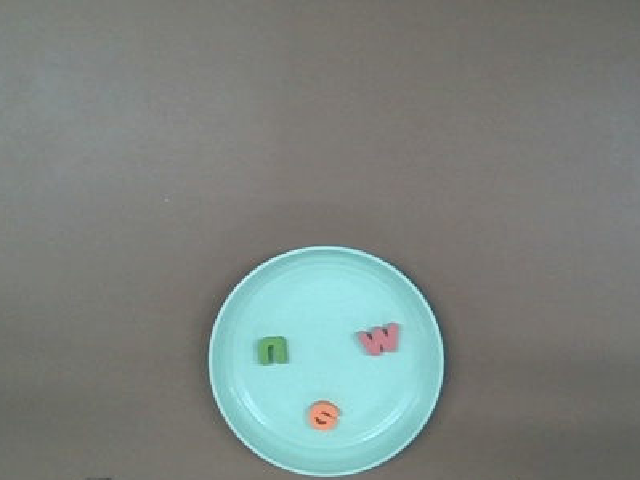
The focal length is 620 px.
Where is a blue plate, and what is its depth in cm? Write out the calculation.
Position in the image: (287, 349)
Endpoints: (244, 278), (408, 443)
Apparent size = sqrt((408 - 244)^2 + (443 - 278)^2) = 233 px
Real size: about 19.9 cm
Distance from the camera = focal length * real size / apparent size = 620 * 19.9 / 233 = 53.0 cm
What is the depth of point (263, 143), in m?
0.532
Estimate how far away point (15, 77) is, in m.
0.529
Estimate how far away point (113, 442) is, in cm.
55.8
